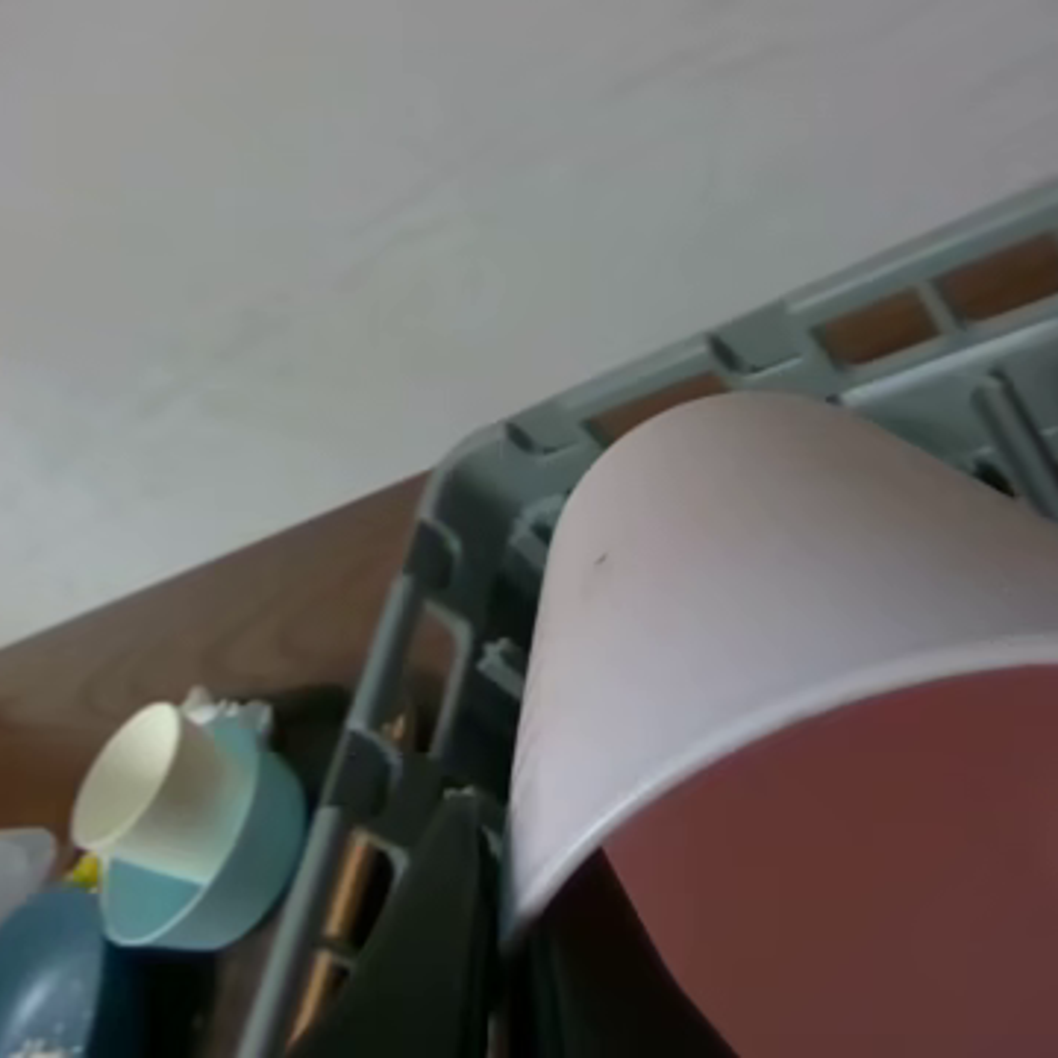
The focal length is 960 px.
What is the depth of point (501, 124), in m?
0.43
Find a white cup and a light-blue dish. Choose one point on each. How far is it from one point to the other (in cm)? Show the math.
White cup: at (160, 803), depth ≈ 43.0 cm
Light-blue dish: at (166, 912), depth ≈ 45.2 cm
Difference across the image ≈ 5.9 cm
Depth difference = 45.2 − 43.0 = 2.2 cm
Distance = √(difference across the image² + depth difference²) = √(5.9² + 2.2²) = 6.3 cm
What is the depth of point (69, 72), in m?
0.46
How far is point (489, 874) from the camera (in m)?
0.08
